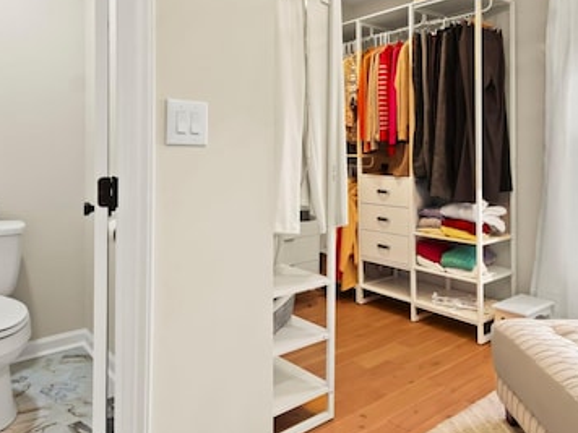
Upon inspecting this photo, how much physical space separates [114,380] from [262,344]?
0.47m

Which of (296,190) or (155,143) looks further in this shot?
(296,190)

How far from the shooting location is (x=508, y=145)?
3.00 metres

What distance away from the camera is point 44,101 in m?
2.50

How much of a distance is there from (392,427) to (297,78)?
4.85ft

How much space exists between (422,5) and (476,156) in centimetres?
110

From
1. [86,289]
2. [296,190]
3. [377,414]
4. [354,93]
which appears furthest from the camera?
[354,93]

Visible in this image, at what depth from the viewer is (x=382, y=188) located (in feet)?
10.9

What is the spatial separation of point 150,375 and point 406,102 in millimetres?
2443

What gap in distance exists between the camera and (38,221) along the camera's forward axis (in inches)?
101

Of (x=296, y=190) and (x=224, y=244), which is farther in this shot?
(x=296, y=190)

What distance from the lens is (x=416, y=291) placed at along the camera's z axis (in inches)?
135

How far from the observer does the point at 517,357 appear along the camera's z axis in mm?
1824

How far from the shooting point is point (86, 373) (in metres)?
2.51

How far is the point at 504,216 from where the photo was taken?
314 cm

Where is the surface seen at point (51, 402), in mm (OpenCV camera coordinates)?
(-1091, 838, 2200)

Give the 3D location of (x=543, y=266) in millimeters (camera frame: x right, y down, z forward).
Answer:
(1569, 293, 2982)

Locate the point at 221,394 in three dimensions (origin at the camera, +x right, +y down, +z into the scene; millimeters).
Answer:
(-208, 534, 1480)

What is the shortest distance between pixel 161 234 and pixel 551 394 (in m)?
1.31

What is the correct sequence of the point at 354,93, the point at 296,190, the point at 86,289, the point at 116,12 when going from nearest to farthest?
the point at 116,12 < the point at 296,190 < the point at 86,289 < the point at 354,93

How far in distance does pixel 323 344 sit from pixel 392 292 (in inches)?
29.3

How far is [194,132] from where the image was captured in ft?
4.32

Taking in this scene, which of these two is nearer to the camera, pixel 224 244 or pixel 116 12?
pixel 116 12
